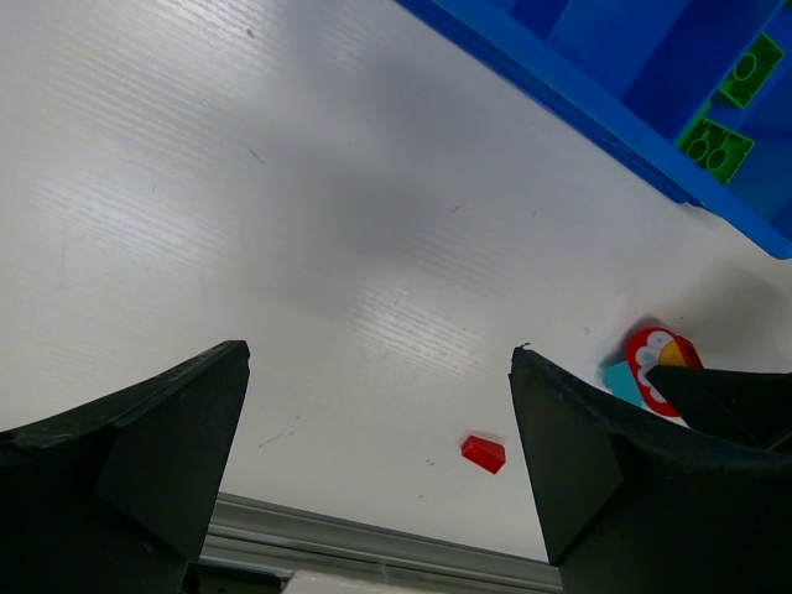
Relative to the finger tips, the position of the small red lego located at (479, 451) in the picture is lower.
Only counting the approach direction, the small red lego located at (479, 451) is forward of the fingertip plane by 7 cm.
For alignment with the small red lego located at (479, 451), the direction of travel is right.
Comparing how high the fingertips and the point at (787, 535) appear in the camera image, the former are higher.
